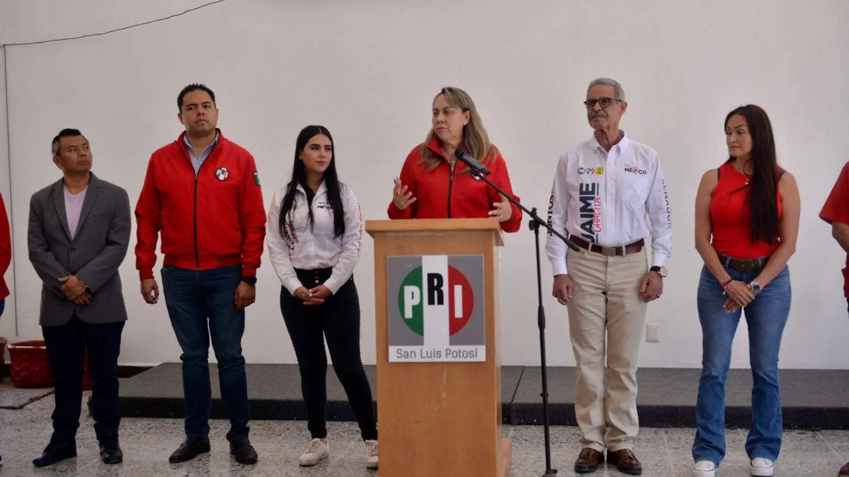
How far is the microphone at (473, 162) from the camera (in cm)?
275.0
